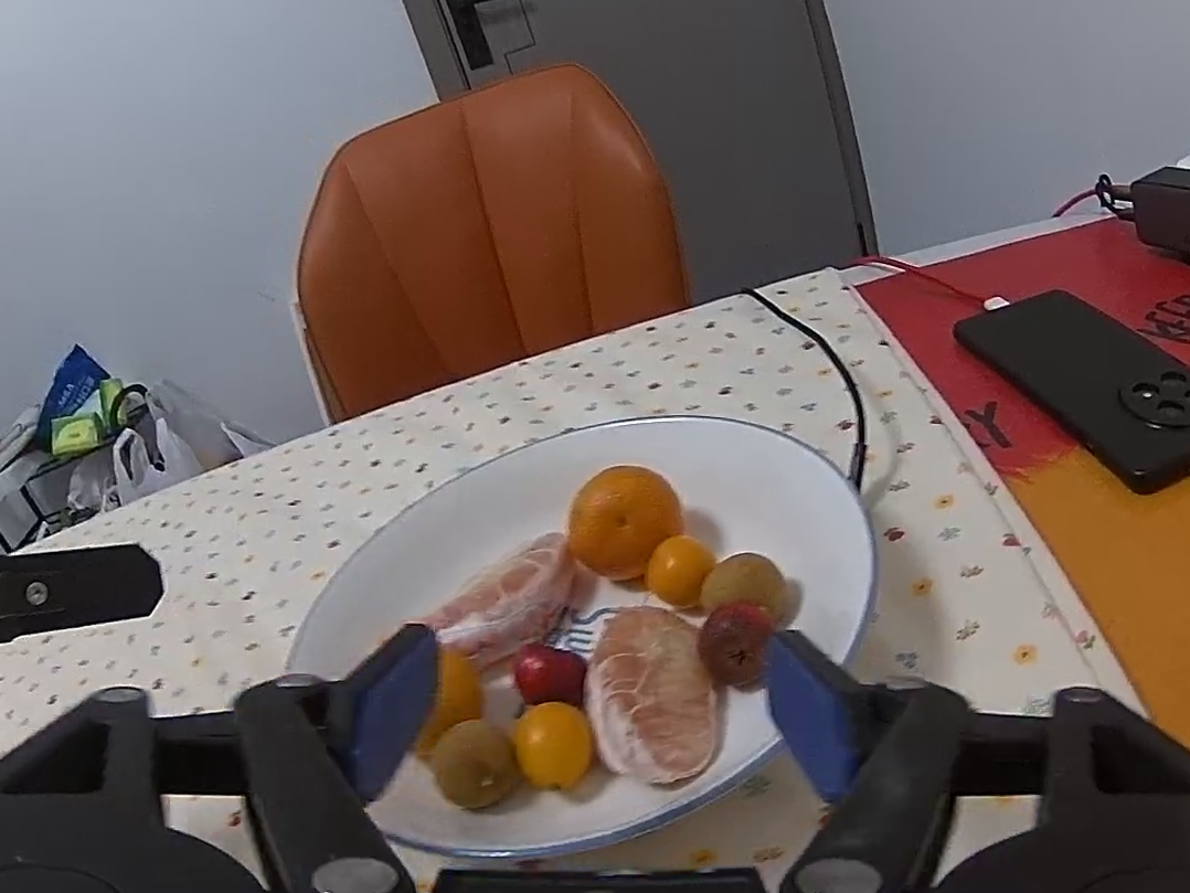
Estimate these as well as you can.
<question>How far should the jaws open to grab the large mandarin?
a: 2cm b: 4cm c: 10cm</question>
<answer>b</answer>
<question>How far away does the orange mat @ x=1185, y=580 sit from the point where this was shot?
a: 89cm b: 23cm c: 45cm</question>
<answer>b</answer>
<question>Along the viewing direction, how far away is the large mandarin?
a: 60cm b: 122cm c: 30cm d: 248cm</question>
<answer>c</answer>
